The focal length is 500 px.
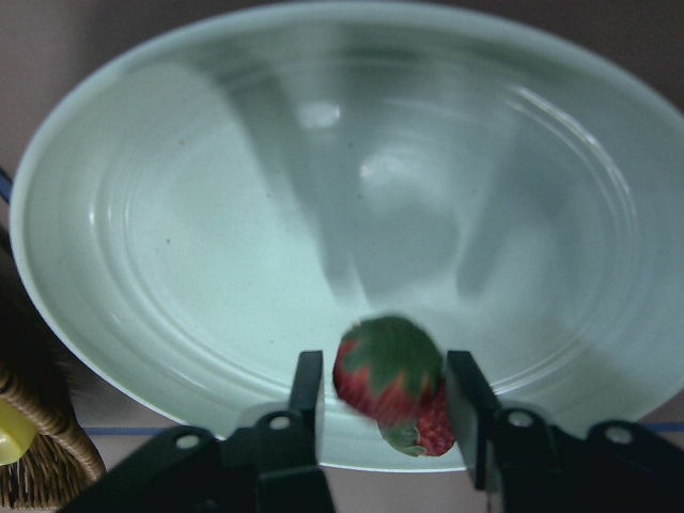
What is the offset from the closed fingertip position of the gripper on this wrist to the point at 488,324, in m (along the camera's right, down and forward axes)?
(0.036, -0.015, 0.013)

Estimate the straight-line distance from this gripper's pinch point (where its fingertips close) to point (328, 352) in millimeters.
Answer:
41

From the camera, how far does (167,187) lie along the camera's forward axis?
5.40 inches

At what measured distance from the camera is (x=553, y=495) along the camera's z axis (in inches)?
3.08

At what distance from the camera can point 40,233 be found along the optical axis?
13.5cm

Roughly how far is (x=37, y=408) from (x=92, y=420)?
0.106 metres

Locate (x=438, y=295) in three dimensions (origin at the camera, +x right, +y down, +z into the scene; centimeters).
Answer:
(2.9, 1.3, 16.4)

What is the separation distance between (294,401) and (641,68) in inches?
4.29

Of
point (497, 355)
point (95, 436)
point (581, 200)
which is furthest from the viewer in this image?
point (95, 436)

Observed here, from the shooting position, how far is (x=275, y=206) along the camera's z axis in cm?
14.2

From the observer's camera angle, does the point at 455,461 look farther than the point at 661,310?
Yes

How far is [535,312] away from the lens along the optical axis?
0.534ft

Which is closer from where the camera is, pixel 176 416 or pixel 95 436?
pixel 176 416

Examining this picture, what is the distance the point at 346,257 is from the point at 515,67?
3.08 inches

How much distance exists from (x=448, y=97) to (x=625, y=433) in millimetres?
78

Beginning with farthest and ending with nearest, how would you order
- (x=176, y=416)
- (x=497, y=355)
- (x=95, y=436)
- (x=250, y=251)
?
(x=95, y=436), (x=176, y=416), (x=497, y=355), (x=250, y=251)

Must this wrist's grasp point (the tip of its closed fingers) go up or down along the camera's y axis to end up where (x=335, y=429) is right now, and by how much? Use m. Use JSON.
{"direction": "down", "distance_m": 0.039}

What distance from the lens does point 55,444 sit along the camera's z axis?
0.875 feet

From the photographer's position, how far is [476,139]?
0.117m

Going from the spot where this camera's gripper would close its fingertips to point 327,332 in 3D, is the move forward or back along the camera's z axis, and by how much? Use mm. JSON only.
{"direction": "forward", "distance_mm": 27}

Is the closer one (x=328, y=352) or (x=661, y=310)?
(x=661, y=310)

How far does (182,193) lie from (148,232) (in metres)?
0.021

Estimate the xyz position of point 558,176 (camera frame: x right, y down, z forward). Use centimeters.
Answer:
(5.0, -1.9, 12.1)

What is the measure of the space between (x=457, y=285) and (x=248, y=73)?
92mm

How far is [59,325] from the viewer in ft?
0.520

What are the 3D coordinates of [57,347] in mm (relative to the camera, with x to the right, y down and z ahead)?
(-132, 42, 224)

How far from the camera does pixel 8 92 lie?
12.9 cm
